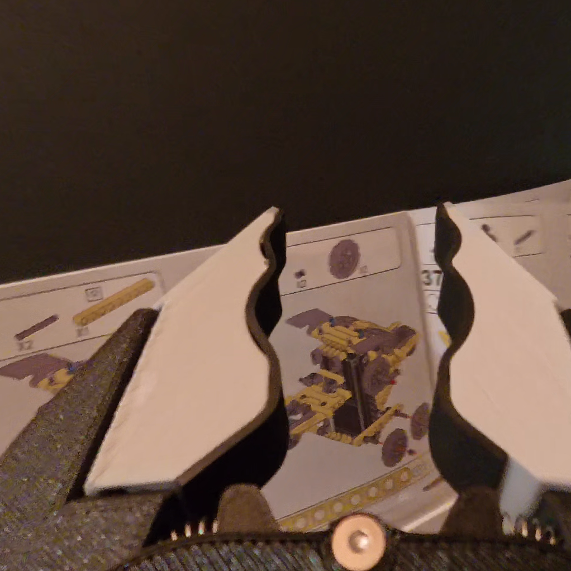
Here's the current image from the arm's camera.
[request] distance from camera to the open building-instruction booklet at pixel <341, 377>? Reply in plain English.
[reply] The open building-instruction booklet at pixel <341, 377> is at a depth of 187 millimetres.
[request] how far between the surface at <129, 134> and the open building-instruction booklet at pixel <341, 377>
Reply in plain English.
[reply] The open building-instruction booklet at pixel <341, 377> lies at a distance from the surface at <129, 134> of about 119 millimetres.
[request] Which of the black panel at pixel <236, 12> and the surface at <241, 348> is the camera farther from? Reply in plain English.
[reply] Of the black panel at pixel <236, 12> and the surface at <241, 348>, the one with the larger depth is the black panel at pixel <236, 12>.
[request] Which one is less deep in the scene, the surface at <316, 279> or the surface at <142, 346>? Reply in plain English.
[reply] Comparing the surface at <316, 279> with the surface at <142, 346>, the nearer to the camera is the surface at <142, 346>.
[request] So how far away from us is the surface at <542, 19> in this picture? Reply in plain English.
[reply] From the lens, the surface at <542, 19> is about 208 millimetres away.
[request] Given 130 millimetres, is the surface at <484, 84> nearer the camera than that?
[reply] no
